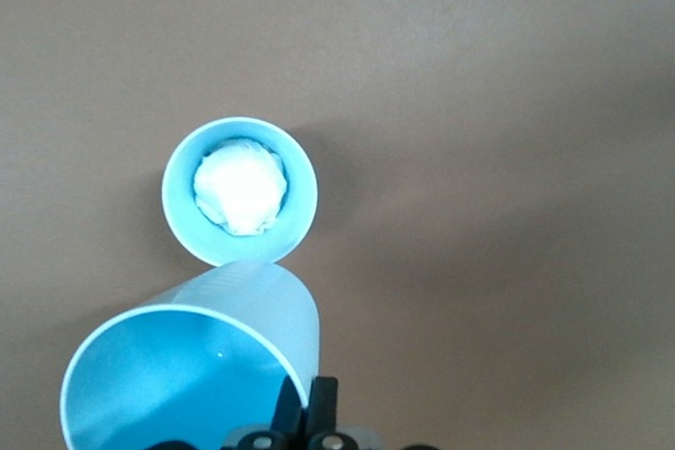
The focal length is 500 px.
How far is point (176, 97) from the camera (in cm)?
31.1
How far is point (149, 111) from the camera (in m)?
0.309
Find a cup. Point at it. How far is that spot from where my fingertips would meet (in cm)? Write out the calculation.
Where the fingertips would meet: pixel (309, 424), depth ≈ 16.4 cm
Cup: pixel (196, 230), depth ≈ 24.8 cm
Forward = object depth - fingertip depth = 24.8 - 16.4 = 8.4 cm
Right of the fingertips ≈ -6.2 cm
Down from the fingertips ≈ -6.5 cm
Distance = √(forward² + right² + down²) = √(8.4² + (-6.2)² + (-6.5)²) = 12.3 cm
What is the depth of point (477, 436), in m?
0.393
